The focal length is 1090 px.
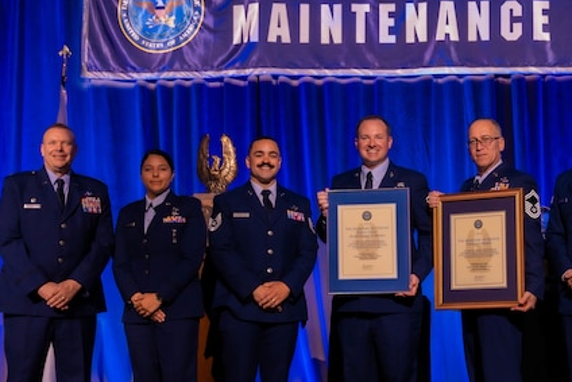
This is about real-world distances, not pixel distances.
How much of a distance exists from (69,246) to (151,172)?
47 centimetres

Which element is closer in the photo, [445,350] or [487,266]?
[487,266]

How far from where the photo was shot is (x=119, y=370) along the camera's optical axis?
292 inches

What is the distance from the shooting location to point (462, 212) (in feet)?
14.6

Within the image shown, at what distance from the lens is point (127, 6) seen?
7.51 metres

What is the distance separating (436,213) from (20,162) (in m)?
4.03

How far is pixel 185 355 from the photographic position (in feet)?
15.2

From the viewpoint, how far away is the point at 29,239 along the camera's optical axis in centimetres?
466

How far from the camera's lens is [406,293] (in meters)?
4.47

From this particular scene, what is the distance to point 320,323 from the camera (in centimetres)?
726

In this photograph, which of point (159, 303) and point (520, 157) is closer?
point (159, 303)

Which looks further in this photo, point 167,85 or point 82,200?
point 167,85

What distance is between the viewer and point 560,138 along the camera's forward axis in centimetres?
720

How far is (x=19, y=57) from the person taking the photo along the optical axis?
7.77 meters

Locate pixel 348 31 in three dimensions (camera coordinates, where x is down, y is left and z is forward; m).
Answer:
(-1.07, -0.42, 7.26)

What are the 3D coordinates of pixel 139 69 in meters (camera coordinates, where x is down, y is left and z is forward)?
(-0.82, 0.99, 7.45)

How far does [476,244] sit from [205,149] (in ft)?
5.89

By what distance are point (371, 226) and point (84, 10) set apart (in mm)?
3748

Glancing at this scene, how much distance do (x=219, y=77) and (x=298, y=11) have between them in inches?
27.7

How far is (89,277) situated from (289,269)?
2.75 ft

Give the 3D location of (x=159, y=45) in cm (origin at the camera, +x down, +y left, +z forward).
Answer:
(-99, 85, 745)
